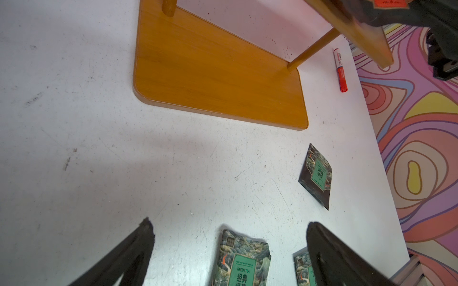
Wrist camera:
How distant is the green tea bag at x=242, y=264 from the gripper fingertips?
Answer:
About 0.114 m.
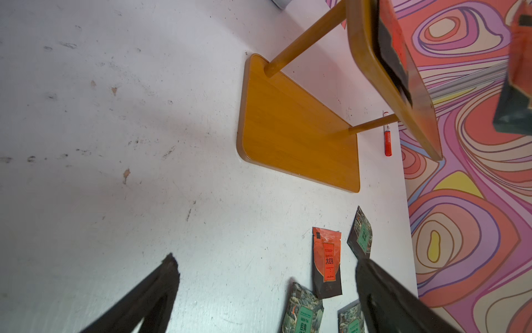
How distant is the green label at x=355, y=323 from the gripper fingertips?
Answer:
About 0.321 m.
